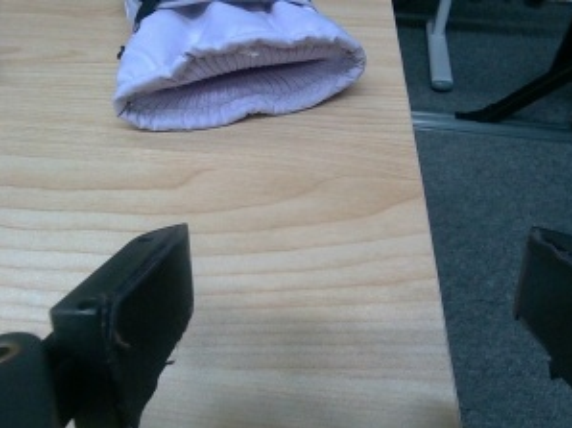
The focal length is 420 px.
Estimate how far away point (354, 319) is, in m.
0.13
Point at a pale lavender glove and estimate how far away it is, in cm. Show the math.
Location: (227, 60)
Edge pixels: (119, 65), (363, 65)
Size in pixels = 363 - 119 = 244 px
Actual size: about 11.3 cm
Distance = focal length * actual size / size in pixels = 420 * 11.3 / 244 = 19.5 cm
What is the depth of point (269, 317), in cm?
13.2
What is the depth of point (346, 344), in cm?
12.6
